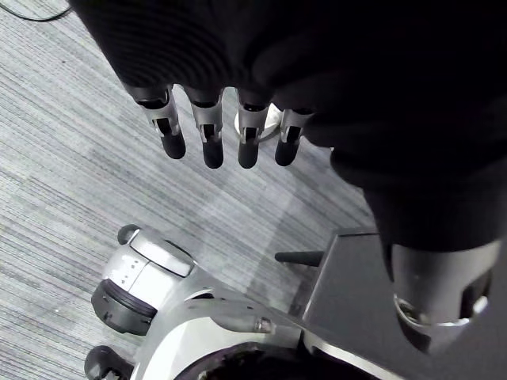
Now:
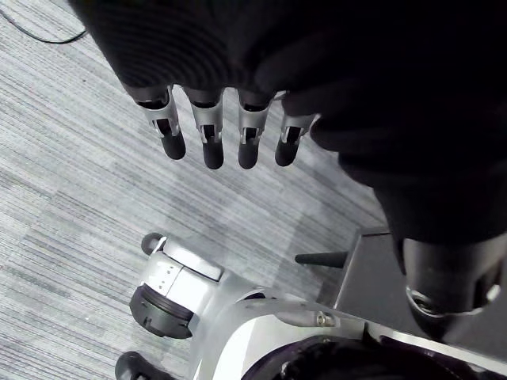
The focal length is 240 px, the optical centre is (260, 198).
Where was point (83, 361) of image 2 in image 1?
[51, 354]
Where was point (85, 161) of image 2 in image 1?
[61, 147]
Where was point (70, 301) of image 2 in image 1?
[39, 292]
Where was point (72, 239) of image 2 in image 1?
[43, 227]
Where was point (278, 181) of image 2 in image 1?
[262, 179]
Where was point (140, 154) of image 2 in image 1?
[120, 143]
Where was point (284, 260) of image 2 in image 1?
[264, 257]
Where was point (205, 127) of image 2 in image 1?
on the gripper
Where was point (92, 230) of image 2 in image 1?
[65, 219]
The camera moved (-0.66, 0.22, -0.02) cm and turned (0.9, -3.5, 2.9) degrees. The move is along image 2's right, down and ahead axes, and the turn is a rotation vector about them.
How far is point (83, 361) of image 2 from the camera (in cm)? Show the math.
In image 1: (51, 354)
Lens distortion: small
Without the rotation = (51, 354) rotated by (-0.9, 3.5, -2.9) degrees = (81, 361)
Shift in x = 81 - 83 = -2 px, too small to triangulate
Depth by eye: about 51.0 cm
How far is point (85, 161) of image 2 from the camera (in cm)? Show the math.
In image 1: (61, 147)
Lens distortion: small
Without the rotation = (61, 147) rotated by (-0.9, 3.5, -2.9) degrees = (83, 162)
Shift in x = 83 - 85 = -2 px, too small to triangulate
Depth by eye: about 56.0 cm
